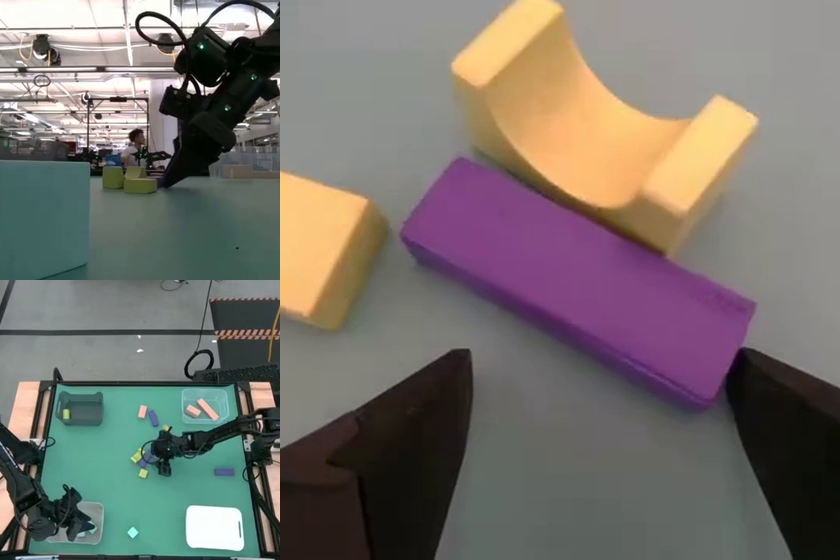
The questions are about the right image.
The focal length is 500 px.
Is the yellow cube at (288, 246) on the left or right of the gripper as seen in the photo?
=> Left
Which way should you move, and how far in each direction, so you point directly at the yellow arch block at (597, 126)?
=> Right by 0.1 cm; up by 4.8 cm
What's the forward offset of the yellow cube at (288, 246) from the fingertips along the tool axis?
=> 0.9 cm
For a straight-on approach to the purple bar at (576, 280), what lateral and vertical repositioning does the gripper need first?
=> Left by 0.5 cm; up by 2.0 cm
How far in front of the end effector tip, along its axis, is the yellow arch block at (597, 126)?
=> 2.8 cm
